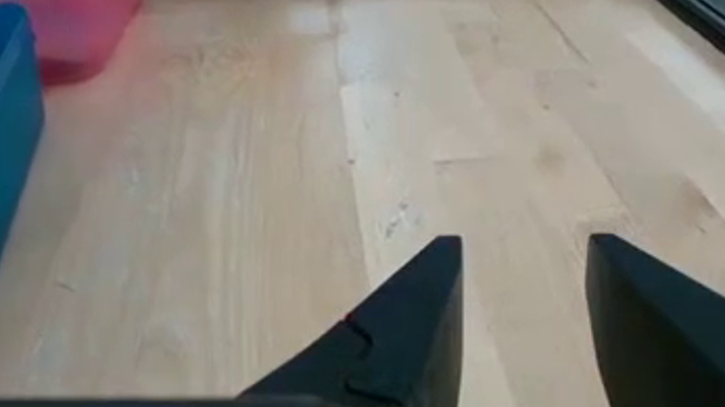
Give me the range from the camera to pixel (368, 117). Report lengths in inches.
16.7in.

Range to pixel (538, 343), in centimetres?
27.7cm.

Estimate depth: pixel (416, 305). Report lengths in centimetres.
7.9cm.

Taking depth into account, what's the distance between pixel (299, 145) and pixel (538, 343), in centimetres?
18.9cm.

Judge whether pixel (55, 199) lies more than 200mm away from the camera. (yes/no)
Yes.

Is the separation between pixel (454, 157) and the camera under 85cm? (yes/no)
Yes.

